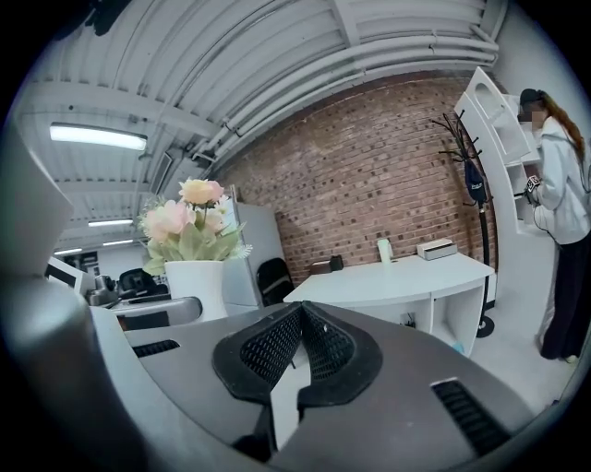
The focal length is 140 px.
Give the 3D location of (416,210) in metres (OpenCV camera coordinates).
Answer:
(0.958, -0.200, 0.958)

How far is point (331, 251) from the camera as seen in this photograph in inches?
51.62

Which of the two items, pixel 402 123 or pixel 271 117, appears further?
pixel 271 117

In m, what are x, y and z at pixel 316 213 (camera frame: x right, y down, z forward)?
(0.156, -0.209, 1.348)

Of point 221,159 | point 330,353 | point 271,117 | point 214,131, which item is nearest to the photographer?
point 330,353

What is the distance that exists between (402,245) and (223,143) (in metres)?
2.352

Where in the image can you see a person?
[558, 230]

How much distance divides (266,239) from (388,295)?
1.052 meters

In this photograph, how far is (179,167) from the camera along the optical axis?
1.635m

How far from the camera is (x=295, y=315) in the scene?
0.303ft

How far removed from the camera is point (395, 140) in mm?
954

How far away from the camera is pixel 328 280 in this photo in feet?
3.422

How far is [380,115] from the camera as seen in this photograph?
3.171 ft

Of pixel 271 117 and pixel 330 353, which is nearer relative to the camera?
pixel 330 353

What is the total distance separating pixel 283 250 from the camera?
1.557m

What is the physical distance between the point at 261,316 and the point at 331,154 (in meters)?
1.447

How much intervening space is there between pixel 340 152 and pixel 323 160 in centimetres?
17.8

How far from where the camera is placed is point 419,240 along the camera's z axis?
963 millimetres
